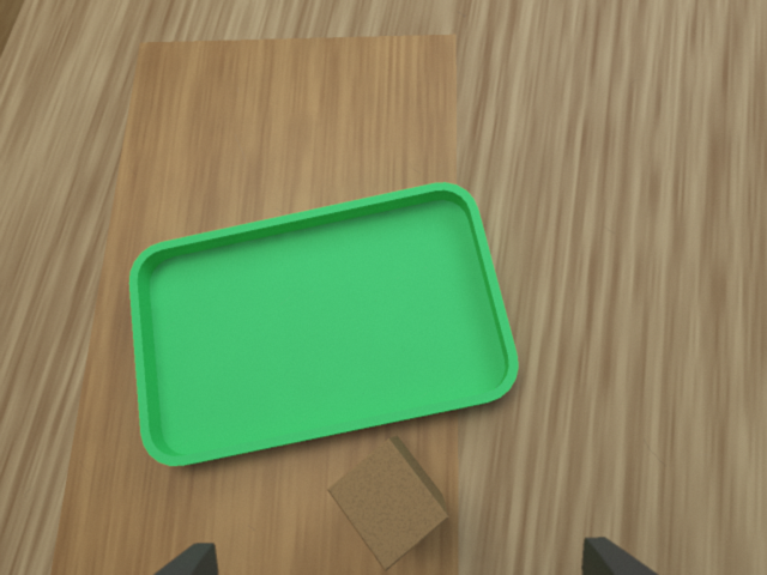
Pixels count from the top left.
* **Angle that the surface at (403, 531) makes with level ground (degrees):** 0
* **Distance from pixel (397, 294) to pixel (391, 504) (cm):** 14
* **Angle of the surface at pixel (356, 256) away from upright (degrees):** 90
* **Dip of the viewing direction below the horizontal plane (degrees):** 75
